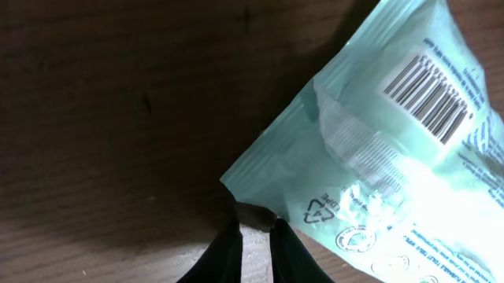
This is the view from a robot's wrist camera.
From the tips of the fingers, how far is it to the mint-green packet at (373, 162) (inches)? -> Roughly 2.0 in.
